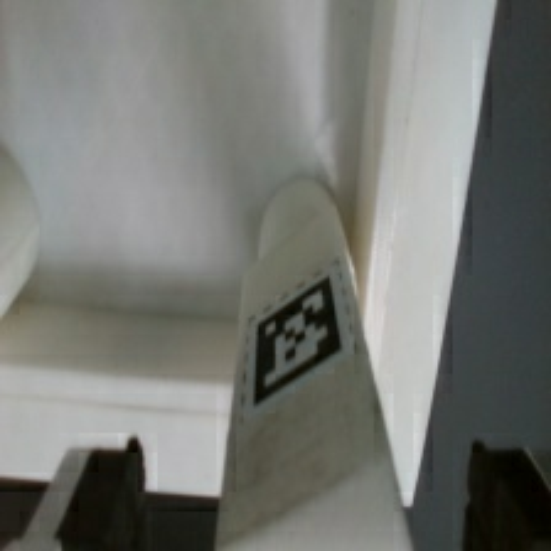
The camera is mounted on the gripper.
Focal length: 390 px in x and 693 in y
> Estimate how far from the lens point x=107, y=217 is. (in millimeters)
143mm
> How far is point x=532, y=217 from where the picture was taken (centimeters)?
15.0cm
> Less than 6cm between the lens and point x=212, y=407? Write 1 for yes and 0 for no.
0
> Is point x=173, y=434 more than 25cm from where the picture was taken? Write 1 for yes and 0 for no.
0
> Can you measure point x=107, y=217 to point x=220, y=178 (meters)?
0.043m
